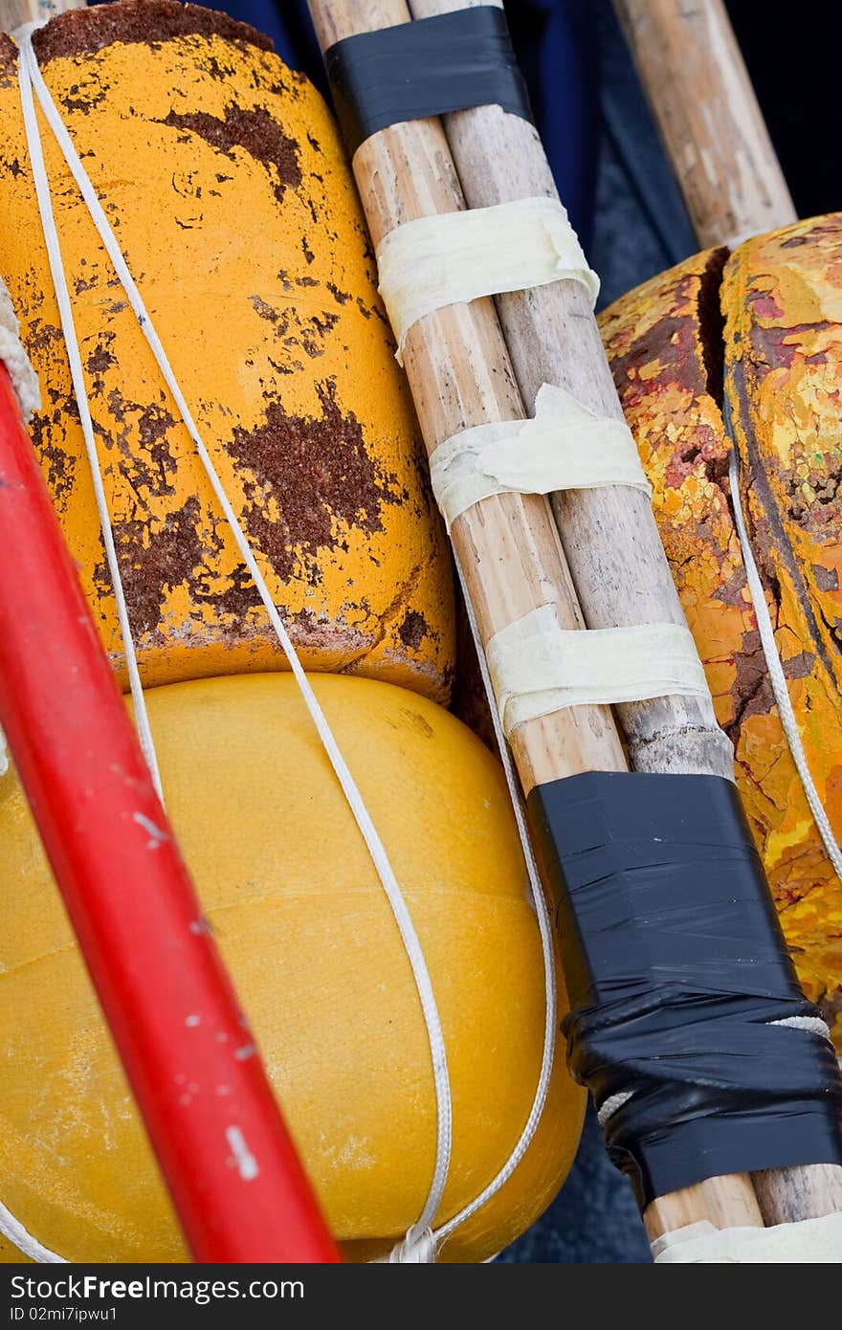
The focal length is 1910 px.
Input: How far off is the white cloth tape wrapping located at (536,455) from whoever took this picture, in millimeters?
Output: 631mm
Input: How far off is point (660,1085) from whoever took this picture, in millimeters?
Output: 566mm
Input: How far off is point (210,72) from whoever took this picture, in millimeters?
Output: 673mm
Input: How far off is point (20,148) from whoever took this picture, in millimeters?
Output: 652mm
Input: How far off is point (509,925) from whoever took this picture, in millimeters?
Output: 609mm
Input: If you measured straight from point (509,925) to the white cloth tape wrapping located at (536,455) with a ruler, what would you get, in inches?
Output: 6.1in
